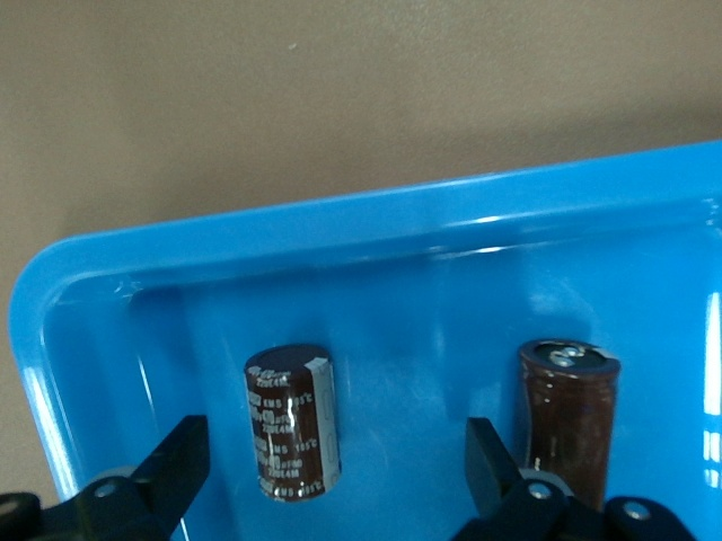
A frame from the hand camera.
Q1. Identify whichever of the surface at (43, 139) and the surface at (465, 80) lies farther from the camera.
A1. The farther one is the surface at (43, 139).

Q2. Locate a brown capacitor with one point.
A2. (291, 422)

Q3. What depth does the camera see the surface at (452, 47) at (centimetres)?
A3. I'd say 13.9 cm.

